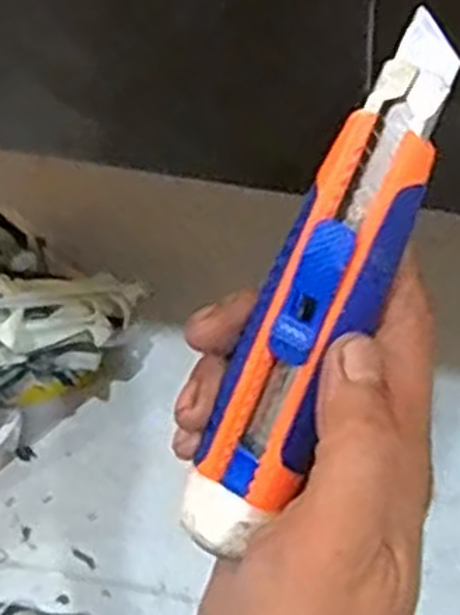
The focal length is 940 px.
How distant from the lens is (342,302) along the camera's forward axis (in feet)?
0.848

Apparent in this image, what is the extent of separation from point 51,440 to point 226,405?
0.755m

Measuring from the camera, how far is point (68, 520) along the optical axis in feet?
3.159

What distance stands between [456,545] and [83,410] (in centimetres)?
41.0

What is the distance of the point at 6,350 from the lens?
0.952 m

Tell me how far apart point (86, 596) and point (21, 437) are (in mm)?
186

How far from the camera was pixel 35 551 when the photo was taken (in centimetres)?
94.7

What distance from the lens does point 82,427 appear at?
1008mm

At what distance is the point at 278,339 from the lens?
26.8 cm

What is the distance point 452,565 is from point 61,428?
424 millimetres

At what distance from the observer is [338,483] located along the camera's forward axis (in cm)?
23.6

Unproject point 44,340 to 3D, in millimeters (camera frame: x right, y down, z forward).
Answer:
(-182, 33, 955)

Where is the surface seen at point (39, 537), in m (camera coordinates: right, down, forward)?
(-0.186, 0.227, 0.956)

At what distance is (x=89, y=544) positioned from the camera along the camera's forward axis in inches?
37.20

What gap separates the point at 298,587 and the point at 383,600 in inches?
0.86

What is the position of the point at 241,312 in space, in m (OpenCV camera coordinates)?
(0.004, 0.001, 0.280)

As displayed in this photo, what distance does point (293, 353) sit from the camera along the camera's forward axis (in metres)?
0.266

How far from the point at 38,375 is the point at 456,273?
459mm

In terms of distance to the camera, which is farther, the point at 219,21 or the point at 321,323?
the point at 219,21

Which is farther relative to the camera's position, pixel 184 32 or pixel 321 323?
pixel 184 32
